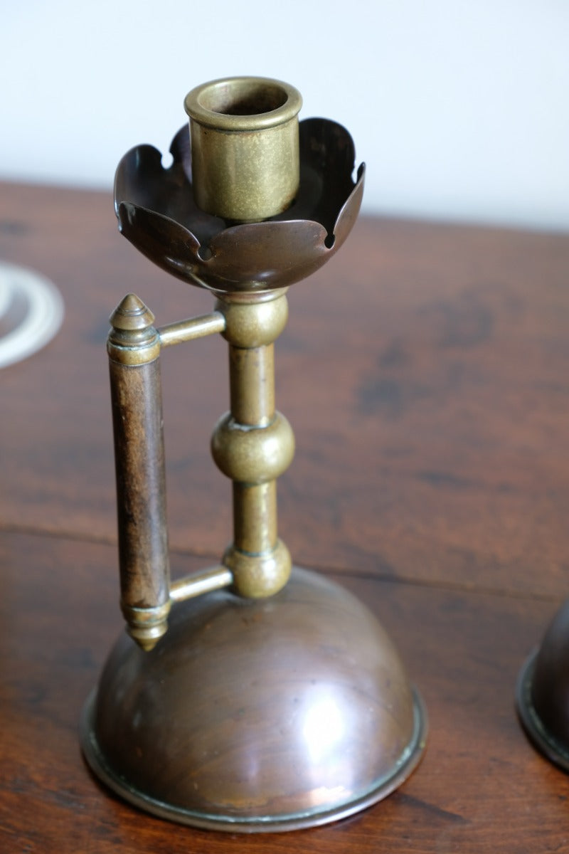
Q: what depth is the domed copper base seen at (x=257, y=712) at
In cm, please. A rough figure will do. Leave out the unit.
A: 52
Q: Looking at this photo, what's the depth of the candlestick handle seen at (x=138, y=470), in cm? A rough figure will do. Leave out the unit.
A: 50
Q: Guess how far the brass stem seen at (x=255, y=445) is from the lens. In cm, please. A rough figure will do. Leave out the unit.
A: 52
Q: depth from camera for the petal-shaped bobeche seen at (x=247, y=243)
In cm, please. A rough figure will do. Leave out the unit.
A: 46
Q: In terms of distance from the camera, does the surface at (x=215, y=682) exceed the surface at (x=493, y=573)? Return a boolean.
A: false
